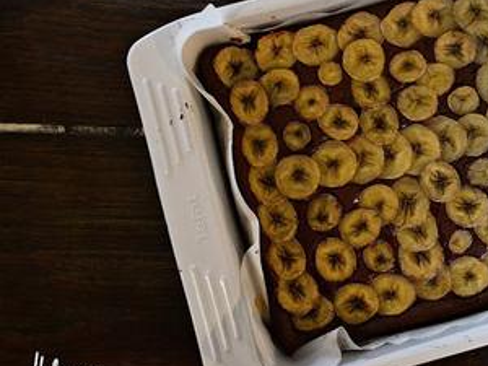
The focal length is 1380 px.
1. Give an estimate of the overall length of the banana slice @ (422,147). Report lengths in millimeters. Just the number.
33
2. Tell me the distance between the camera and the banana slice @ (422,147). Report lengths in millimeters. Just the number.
939
